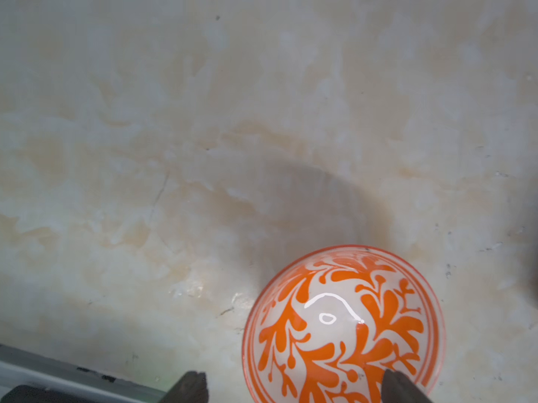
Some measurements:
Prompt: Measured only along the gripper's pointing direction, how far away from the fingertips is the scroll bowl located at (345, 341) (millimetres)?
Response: 65

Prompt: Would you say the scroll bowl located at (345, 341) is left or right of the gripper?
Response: right

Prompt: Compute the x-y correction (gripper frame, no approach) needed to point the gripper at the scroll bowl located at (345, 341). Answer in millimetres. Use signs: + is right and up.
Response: (44, -59)

